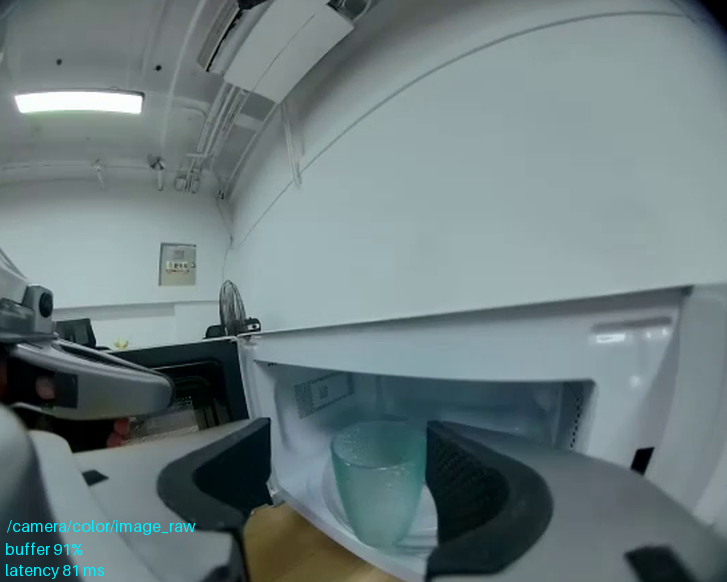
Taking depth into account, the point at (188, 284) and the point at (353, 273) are 2.18 m apart.
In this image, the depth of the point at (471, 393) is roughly 0.30 m.
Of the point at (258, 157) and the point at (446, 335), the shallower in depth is the point at (446, 335).
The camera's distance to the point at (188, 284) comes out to 1.95 m.
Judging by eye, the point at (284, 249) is 1.41 m from the camera.
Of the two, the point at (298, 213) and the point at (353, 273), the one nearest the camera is the point at (353, 273).
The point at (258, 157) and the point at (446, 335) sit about 2.53 m from each other.
